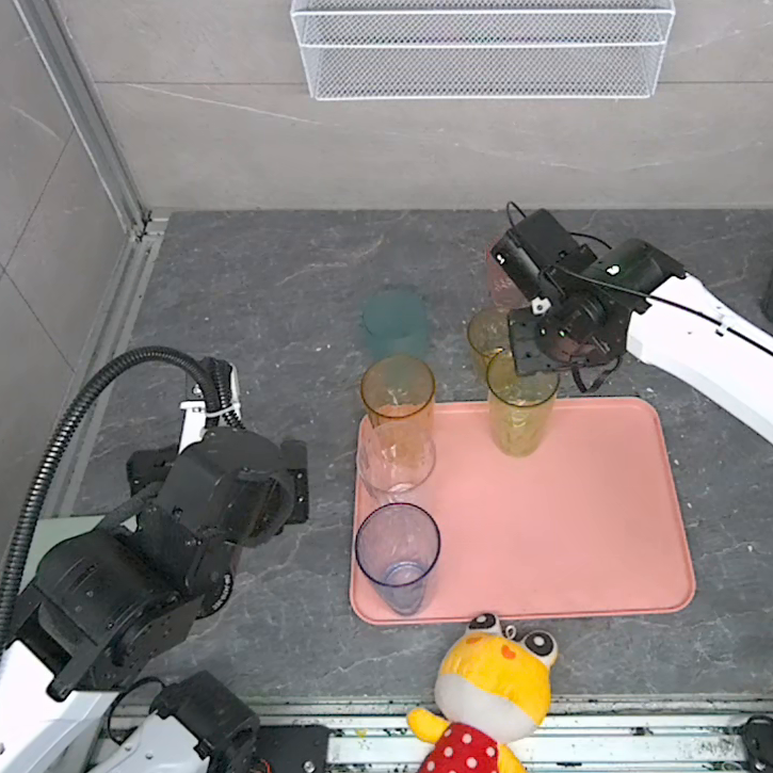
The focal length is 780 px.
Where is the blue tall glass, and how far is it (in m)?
(400, 550), 0.795 m
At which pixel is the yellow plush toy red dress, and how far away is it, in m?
(493, 685), 0.727 m
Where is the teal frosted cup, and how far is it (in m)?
(385, 316), 0.977 m
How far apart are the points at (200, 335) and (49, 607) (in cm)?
67.0
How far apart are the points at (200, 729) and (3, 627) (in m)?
0.28
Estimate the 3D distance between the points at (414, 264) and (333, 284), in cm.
12.4
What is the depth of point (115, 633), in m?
0.43
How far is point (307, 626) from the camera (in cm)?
83.7
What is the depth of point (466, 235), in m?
1.21
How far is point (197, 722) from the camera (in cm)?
64.7
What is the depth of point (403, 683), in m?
0.80
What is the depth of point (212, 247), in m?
1.19
